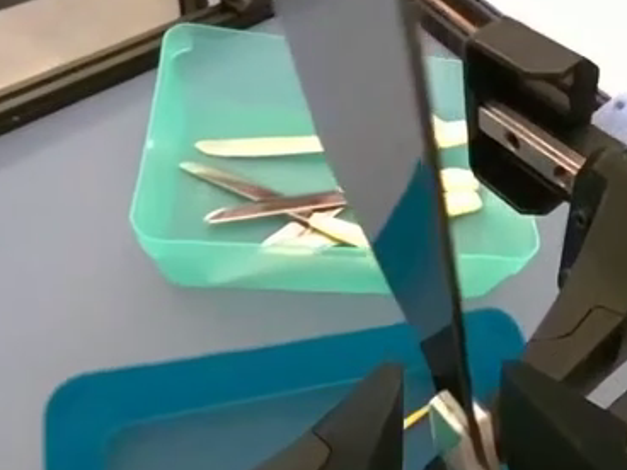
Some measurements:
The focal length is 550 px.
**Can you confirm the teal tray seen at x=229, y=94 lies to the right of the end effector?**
no

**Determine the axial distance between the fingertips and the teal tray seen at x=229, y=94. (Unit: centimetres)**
35.7 centimetres

